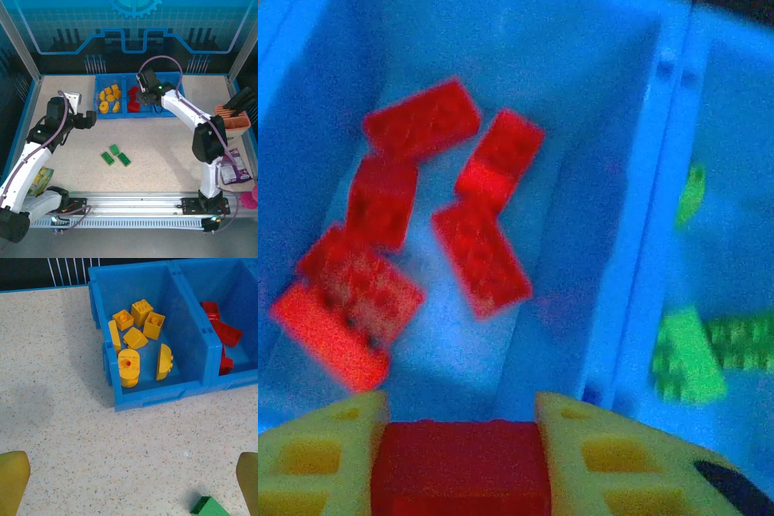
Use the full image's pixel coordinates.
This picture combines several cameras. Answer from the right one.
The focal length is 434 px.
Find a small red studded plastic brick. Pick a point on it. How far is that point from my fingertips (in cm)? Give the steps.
Where the fingertips would meet: pixel (461, 416), depth ≈ 9.3 cm
Small red studded plastic brick: pixel (459, 472), depth ≈ 6.7 cm
Ahead = object depth − fingertip depth = 6.7 − 9.3 = -2.6 cm
Right of the fingertips ≈ -0.1 cm
Down from the fingertips ≈ -0.1 cm
Straight-line distance = √(ahead² + right² + down²) = √((-2.6)² + (-0.1)² + (-0.1)²) = 2.6 cm
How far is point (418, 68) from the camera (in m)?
0.259
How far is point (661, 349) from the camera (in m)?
0.235
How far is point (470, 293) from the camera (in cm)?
23.7
